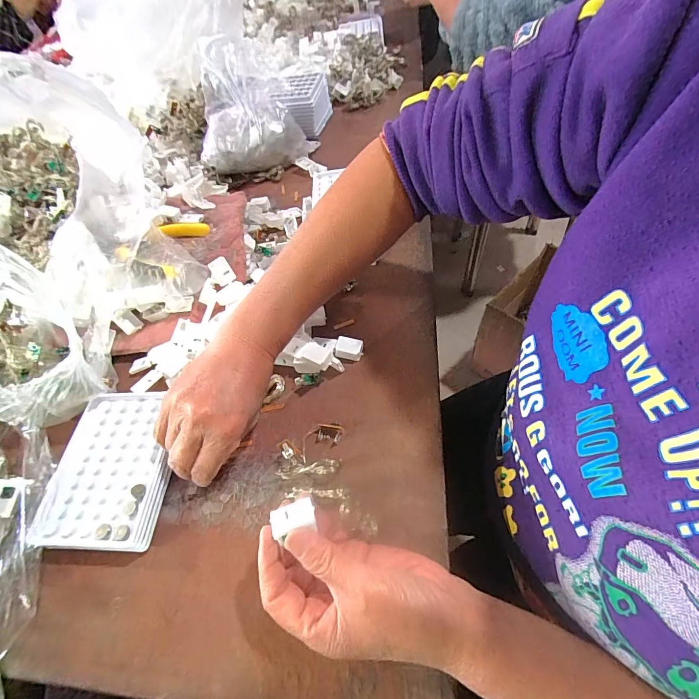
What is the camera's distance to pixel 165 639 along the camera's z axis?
0.892 ft

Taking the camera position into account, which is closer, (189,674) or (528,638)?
(528,638)

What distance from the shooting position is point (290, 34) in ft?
2.767

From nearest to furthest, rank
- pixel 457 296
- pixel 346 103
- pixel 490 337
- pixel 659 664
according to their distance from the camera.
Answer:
pixel 659 664 < pixel 346 103 < pixel 490 337 < pixel 457 296

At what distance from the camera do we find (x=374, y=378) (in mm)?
363

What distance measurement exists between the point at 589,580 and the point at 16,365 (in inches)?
20.13

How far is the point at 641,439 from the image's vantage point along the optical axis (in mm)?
193

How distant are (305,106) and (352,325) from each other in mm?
413

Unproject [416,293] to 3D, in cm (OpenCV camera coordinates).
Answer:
(7.3, -6.0, 41.7)

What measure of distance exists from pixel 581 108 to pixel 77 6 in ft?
2.795

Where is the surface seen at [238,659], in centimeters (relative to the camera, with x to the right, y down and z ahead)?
(-7.4, 20.7, 25.7)

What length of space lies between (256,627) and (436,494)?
158 millimetres

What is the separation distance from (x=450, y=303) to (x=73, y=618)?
1340mm

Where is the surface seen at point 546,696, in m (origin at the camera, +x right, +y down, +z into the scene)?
(0.105, 0.184, 0.204)

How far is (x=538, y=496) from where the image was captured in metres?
0.261

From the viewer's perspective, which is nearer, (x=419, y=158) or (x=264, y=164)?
(x=419, y=158)

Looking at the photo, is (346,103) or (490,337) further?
(490,337)

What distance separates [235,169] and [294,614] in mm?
576

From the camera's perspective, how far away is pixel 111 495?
0.314 meters

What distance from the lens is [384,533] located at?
28.3 centimetres

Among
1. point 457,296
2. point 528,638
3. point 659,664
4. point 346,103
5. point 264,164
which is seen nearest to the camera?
point 659,664

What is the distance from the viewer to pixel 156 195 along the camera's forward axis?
49.9 centimetres

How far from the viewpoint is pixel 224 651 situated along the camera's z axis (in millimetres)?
261
